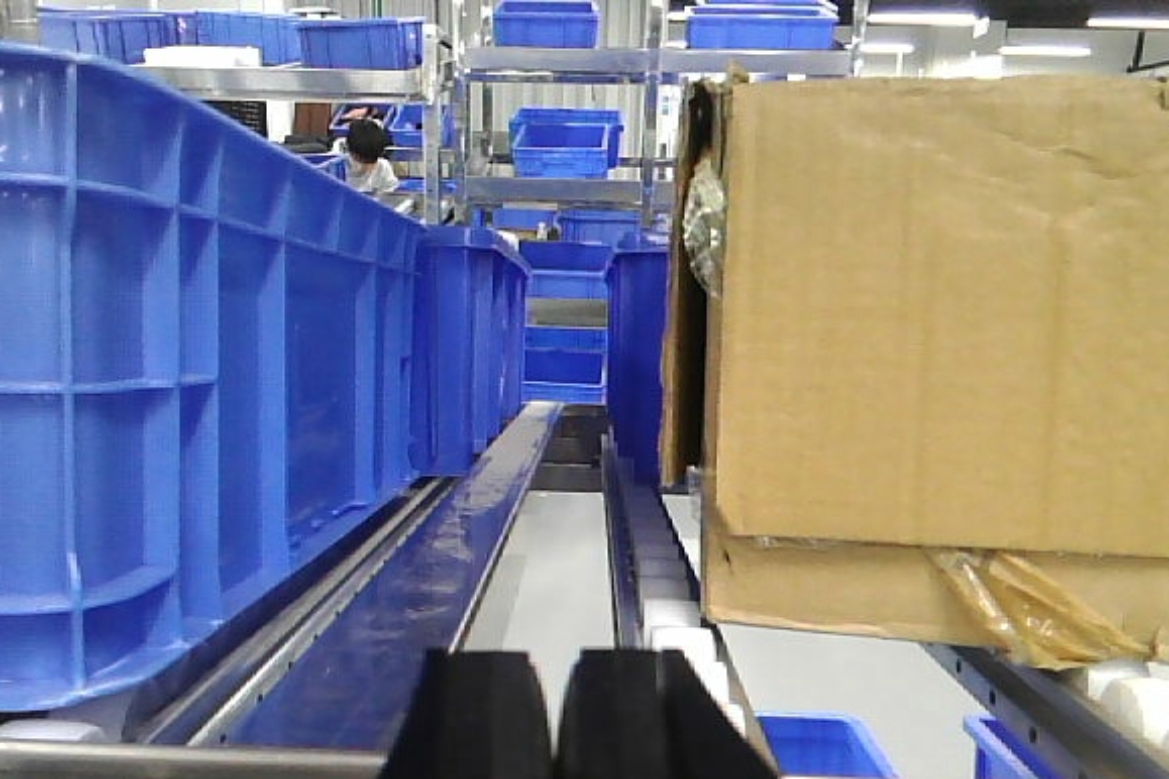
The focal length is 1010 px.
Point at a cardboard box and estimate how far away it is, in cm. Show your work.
Position in the image: (945, 354)
Edge pixels: (930, 81), (930, 638)
Size in the image = 638 - 81 = 557 px
Actual size: about 18.9 cm
Distance from the camera = focal length * actual size / size in the image = 1010 * 18.9 / 557 = 34.3 cm
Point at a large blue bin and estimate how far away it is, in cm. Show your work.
Position in the image: (142, 442)
Edge pixels: (165, 85), (165, 666)
Size in the image = 666 - 85 = 581 px
Actual size: about 15.9 cm
Distance from the camera = focal length * actual size / size in the image = 1010 * 15.9 / 581 = 27.6 cm
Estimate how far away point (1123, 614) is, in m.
0.35
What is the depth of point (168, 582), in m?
0.29
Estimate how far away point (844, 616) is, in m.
0.36
